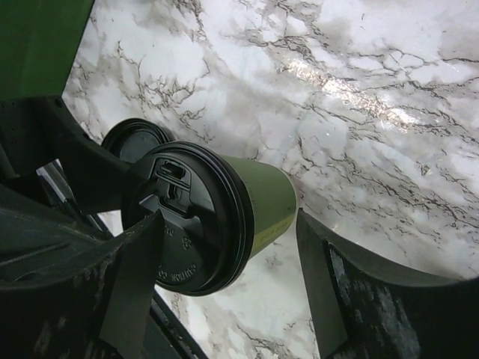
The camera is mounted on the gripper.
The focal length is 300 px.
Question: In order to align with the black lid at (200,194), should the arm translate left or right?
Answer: left

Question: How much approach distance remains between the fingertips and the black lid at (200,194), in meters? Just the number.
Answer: 0.009

